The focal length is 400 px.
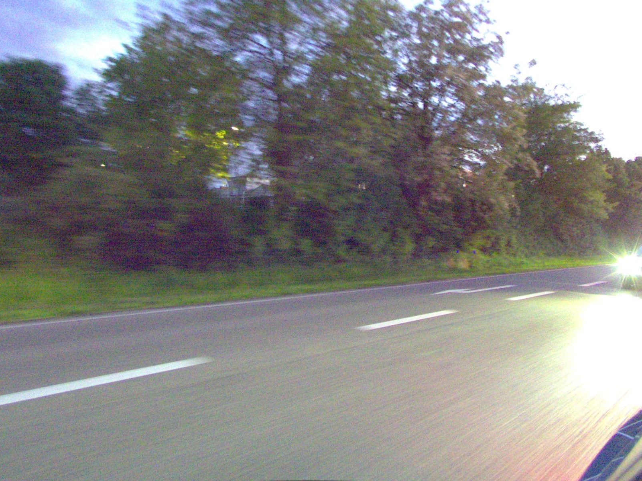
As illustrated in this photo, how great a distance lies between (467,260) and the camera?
21.4 meters

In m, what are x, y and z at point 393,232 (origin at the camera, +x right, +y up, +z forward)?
(3.76, 0.39, 20.83)

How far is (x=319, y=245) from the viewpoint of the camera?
17611 millimetres

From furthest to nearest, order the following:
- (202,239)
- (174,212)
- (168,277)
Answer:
1. (202,239)
2. (174,212)
3. (168,277)

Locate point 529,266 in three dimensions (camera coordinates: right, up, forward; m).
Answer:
(12.49, -1.50, 24.39)

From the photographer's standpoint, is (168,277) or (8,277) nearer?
(8,277)

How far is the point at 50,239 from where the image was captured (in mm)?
9817

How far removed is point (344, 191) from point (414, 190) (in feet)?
28.5

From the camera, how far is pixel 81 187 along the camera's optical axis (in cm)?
1079

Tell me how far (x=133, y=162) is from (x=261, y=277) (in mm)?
5260

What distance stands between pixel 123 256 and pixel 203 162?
4595mm

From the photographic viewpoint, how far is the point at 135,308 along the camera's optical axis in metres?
8.08

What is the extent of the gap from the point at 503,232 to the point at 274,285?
61.0ft

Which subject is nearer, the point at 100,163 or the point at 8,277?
the point at 8,277

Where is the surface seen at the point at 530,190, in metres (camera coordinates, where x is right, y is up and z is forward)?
(17.10, 3.92, 33.05)

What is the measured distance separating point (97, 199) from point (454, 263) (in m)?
16.4

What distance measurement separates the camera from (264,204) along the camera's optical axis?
53.6 ft

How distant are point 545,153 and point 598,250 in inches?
647

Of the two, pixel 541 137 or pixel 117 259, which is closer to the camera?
pixel 117 259

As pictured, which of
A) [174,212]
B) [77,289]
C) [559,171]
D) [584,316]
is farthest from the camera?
[559,171]

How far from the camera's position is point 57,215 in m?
10.6

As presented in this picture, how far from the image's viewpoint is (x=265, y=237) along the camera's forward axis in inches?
611

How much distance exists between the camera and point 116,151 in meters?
12.8
